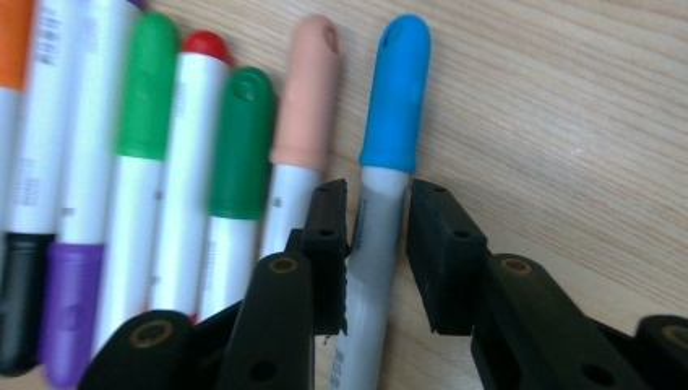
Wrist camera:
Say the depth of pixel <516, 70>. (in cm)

11.5 centimeters from the camera.

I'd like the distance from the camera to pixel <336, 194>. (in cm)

It's about 9.2 centimeters away.

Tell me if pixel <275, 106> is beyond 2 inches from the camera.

yes

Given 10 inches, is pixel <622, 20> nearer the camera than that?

yes

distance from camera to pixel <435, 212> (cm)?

Maybe 7.8 centimeters.

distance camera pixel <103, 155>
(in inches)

Somewhere near 4.4 inches.

